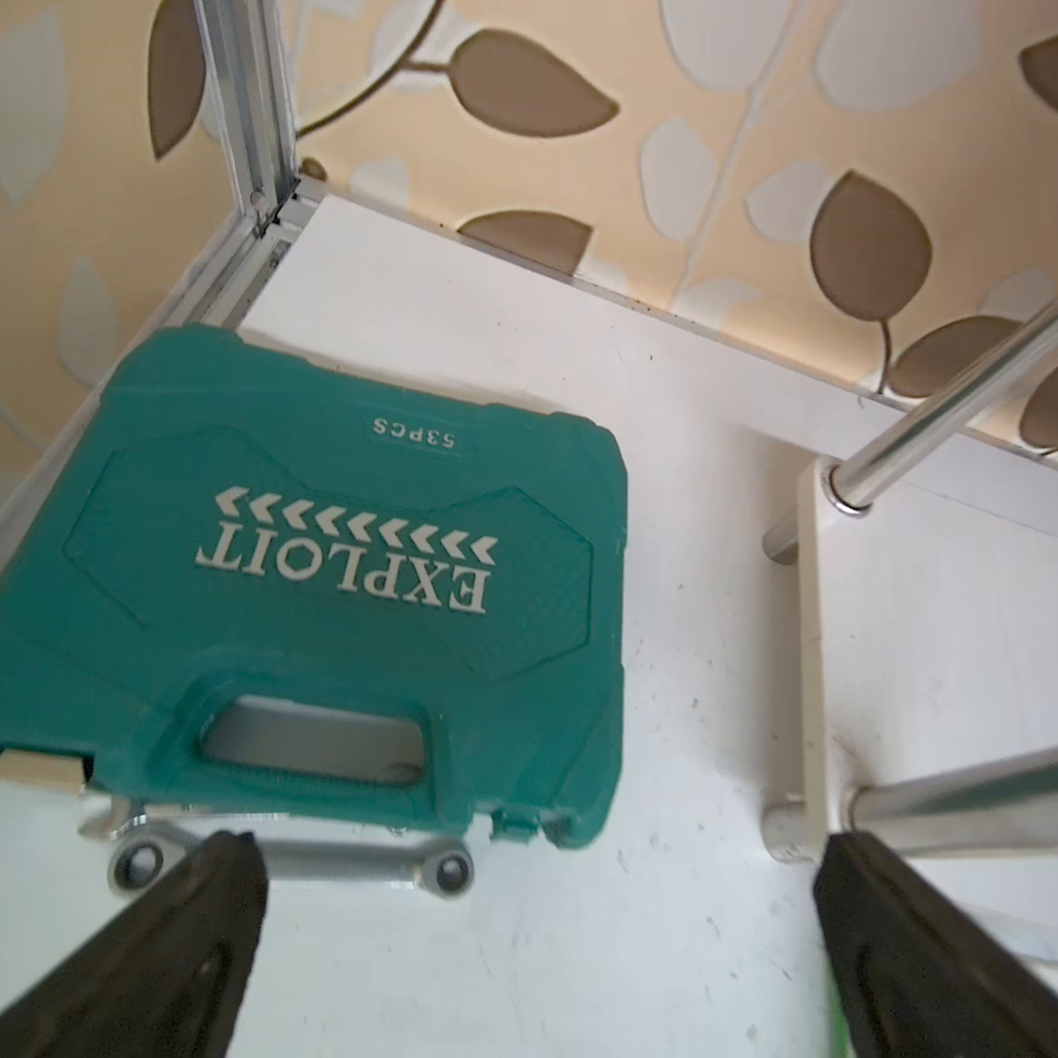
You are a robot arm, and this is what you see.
The breadth of the green tool case @ (301, 534) is about 234 millimetres.
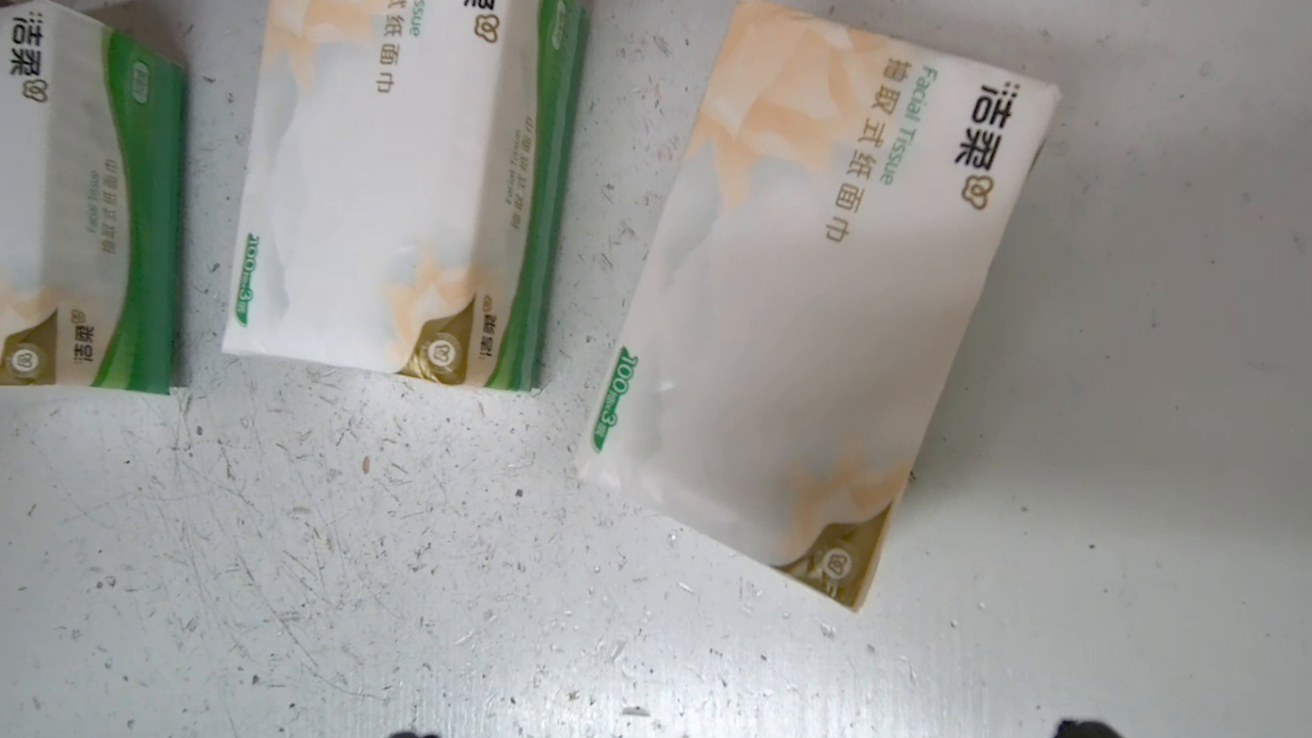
The breadth of the white pack @ (860, 146) is about 88 millimetres.
